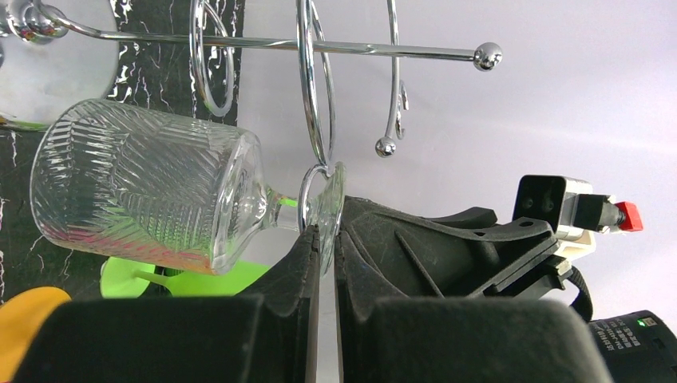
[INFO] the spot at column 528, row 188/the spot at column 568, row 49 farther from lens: spot at column 568, row 49
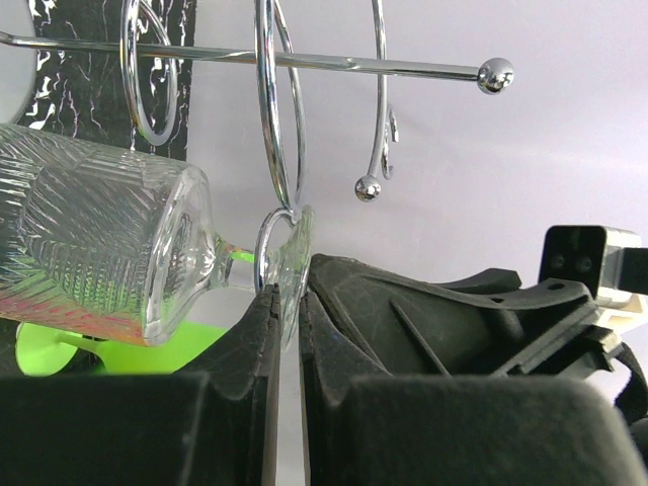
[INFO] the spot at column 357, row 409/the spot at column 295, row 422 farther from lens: spot at column 295, row 422
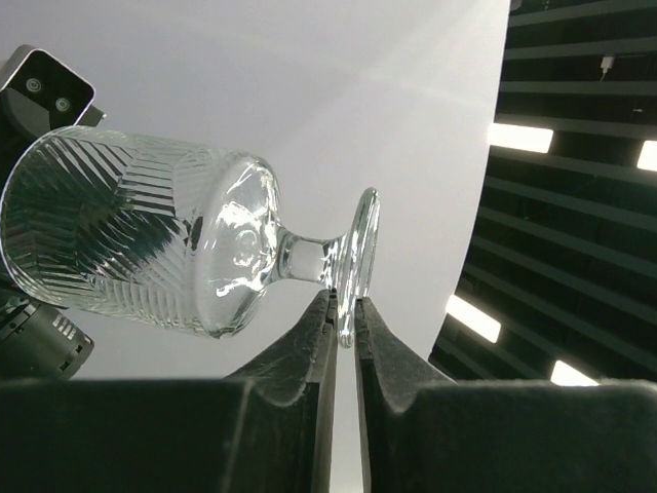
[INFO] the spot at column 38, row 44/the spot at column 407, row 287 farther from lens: spot at column 407, row 287
